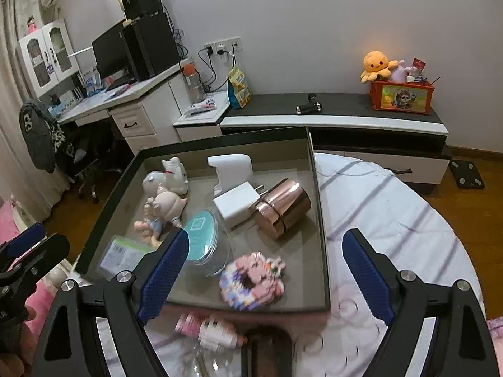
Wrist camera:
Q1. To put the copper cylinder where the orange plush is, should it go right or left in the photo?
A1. right

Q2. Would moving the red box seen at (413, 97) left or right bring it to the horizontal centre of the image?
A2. left

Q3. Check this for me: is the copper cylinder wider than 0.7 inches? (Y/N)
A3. Y

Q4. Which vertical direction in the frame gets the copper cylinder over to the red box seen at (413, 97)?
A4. up

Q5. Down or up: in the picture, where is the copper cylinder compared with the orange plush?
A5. down

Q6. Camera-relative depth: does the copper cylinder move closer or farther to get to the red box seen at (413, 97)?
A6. farther

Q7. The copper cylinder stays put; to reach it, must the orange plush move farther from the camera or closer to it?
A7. closer

